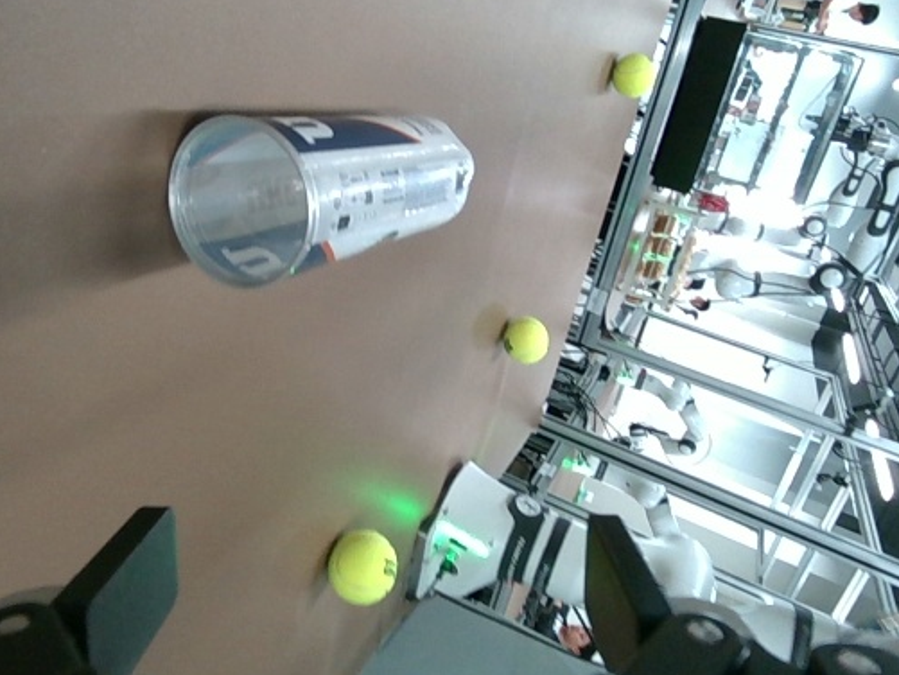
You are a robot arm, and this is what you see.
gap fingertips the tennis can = 0.182 metres.
